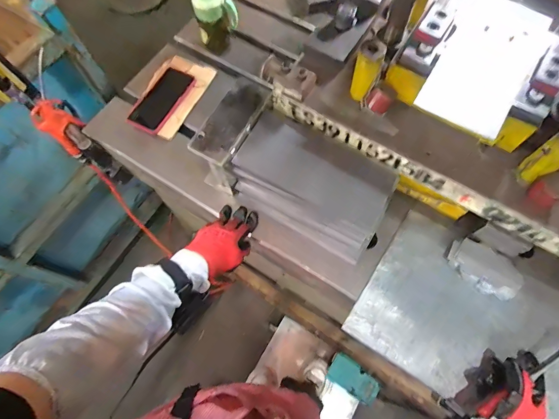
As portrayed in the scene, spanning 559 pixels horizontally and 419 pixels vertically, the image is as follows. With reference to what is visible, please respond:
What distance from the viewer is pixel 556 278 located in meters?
0.60

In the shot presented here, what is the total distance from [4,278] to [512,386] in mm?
1321

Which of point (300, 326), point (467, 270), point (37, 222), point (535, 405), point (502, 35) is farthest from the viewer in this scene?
point (300, 326)

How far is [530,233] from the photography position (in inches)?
20.83

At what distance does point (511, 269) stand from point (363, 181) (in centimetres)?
30.3

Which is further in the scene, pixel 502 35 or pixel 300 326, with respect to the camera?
pixel 300 326

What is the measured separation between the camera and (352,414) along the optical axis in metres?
1.27

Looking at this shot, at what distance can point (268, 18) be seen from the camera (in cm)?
77.8

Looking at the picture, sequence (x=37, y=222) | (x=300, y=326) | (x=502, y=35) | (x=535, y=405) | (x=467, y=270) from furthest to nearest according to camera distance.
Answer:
(x=300, y=326) → (x=37, y=222) → (x=467, y=270) → (x=502, y=35) → (x=535, y=405)

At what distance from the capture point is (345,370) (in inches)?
48.24

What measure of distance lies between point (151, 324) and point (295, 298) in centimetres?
101.4

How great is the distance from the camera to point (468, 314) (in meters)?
0.58

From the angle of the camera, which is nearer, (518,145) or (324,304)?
(518,145)

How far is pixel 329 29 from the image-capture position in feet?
2.06

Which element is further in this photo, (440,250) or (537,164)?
(440,250)

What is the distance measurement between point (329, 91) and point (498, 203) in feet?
1.08

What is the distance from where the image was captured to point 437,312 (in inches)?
23.26

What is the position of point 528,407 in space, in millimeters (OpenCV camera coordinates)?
(348, 277, 470)

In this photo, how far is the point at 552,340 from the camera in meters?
0.57

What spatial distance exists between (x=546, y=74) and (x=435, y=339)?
0.44 m

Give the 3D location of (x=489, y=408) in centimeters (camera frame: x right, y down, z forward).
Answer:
(30.1, 28.6, 48.4)

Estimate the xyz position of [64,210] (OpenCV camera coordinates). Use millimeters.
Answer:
(-713, 3, 1180)

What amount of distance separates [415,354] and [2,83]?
0.90 meters
